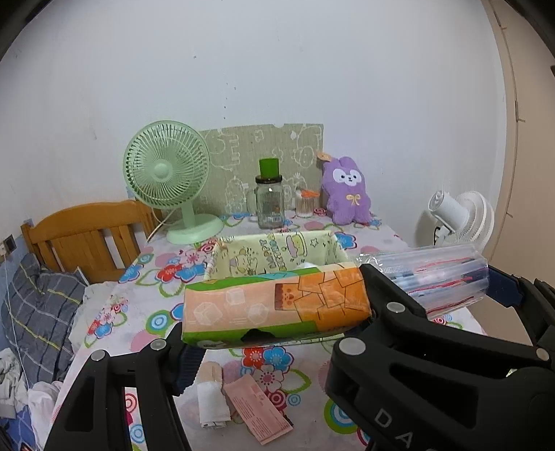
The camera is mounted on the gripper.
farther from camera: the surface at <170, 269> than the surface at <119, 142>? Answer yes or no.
no
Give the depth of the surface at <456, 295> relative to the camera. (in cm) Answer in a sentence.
The surface at <456, 295> sits about 9.7 centimeters away.
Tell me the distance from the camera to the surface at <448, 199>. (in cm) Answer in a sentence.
The camera is 59.7 centimeters from the surface at <448, 199>.
